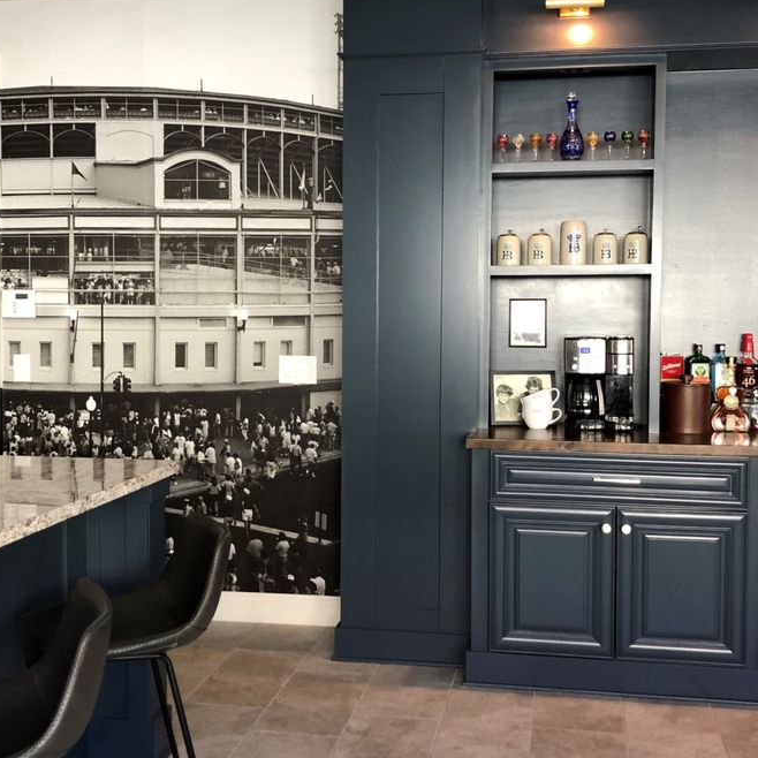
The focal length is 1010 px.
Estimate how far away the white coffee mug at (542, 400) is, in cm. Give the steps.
Edge pixels: (520, 401), (559, 396)
Real size: about 15.9 cm
Size in pixels = sqrt((559 - 520)^2 + (401 - 396)^2) = 39 px
Depth = focal length * real size / size in pixels = 1010 * 15.9 / 39 = 411.8 cm
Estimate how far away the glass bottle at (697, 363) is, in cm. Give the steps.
Edge pixels: (697, 343), (698, 383)
Real size: about 16.6 cm
Size in pixels = sqrt((698 - 697)^2 + (383 - 343)^2) = 40 px
Depth = focal length * real size / size in pixels = 1010 * 16.6 / 40 = 419.1 cm
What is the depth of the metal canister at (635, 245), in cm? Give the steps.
Edge pixels: (639, 226), (639, 264)
Real size: about 15.2 cm
Size in pixels = 264 - 226 = 38 px
Depth = focal length * real size / size in pixels = 1010 * 15.2 / 38 = 404.0 cm
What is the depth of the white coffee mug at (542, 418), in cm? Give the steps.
Edge pixels: (521, 415), (561, 417)
Real size: about 16.2 cm
Size in pixels = sqrt((561 - 521)^2 + (417 - 415)^2) = 40 px
Depth = focal length * real size / size in pixels = 1010 * 16.2 / 40 = 409.1 cm
